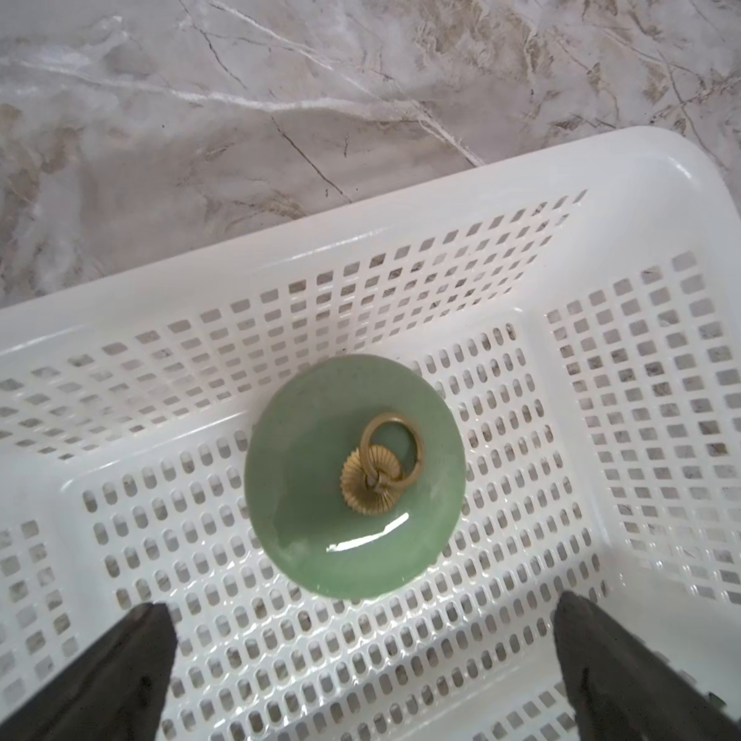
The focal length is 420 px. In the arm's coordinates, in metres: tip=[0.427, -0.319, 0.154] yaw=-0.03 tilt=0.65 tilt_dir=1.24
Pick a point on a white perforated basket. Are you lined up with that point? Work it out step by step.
White perforated basket: at (11, 461)
Where the gripper would land if lowered vertically: (341, 574)
Offset right in the picture ≈ -0.126 m
Offset up in the picture ≈ 0.031 m
Picture right, in the arm's axes = (cos(yaw), sin(yaw)) = (cos(-0.03), sin(-0.03)) = (1.000, -0.030)
Picture up, in the arm's axes = (-sin(yaw), cos(yaw)) = (0.030, 1.000)
Move = offset right × picture right + offset up × picture up = -0.126 × (1.000, -0.030) + 0.031 × (0.030, 1.000) = (-0.125, 0.035) m
New position = tip + move = (0.427, -0.319) + (-0.125, 0.035) = (0.302, -0.284) m
Length of the move = √((-0.125)² + 0.035²) = 0.130 m
Lined up (within 0.02 m)? 0.130 ≥ 0.02, so no
